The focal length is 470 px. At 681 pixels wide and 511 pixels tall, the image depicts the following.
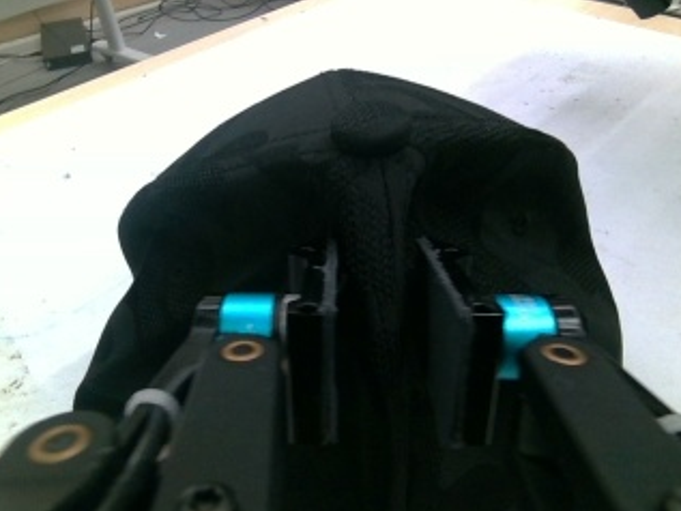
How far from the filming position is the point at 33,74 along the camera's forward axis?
1.842 meters

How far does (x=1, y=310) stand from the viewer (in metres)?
0.228

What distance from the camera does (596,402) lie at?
62mm

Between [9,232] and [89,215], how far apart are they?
0.045 metres

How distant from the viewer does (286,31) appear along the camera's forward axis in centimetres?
47.2

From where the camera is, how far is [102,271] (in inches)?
9.70

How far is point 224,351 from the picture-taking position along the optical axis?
0.071 meters

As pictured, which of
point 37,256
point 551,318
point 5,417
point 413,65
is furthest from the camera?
point 413,65

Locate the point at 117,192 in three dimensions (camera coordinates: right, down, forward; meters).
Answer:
(-0.142, -0.040, 0.293)

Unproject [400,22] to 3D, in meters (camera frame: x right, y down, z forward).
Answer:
(0.063, -0.244, 0.488)

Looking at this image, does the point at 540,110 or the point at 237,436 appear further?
the point at 540,110

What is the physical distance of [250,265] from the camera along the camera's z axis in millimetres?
124

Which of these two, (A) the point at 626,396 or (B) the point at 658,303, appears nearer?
(A) the point at 626,396

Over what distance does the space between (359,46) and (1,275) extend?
1.156 ft

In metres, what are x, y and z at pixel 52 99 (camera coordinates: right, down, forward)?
(-0.241, -0.130, 0.382)

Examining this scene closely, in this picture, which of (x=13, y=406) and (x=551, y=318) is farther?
(x=13, y=406)

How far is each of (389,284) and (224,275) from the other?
2.06 inches

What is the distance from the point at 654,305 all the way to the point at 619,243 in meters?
0.043

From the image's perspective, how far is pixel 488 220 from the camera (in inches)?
5.12

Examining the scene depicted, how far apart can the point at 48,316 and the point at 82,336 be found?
0.025 meters

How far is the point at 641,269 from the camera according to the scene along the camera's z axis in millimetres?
246

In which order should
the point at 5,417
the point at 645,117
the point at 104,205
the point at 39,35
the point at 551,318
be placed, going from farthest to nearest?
the point at 39,35 → the point at 645,117 → the point at 104,205 → the point at 5,417 → the point at 551,318

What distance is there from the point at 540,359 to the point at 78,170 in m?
0.325
